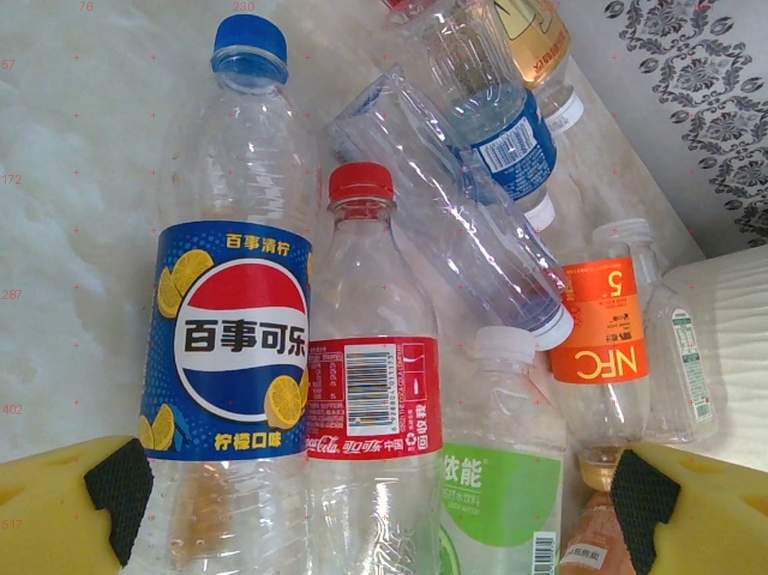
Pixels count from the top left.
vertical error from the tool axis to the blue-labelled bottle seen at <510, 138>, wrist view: Up by 3 centimetres
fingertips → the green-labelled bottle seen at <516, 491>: 15 centimetres
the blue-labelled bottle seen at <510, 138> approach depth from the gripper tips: 20 centimetres
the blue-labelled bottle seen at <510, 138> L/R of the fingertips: Right
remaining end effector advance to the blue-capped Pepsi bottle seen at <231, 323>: 6 centimetres
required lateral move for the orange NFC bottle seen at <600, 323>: Right
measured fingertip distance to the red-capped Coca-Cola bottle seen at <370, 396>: 8 centimetres
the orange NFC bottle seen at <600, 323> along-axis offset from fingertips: 18 centimetres
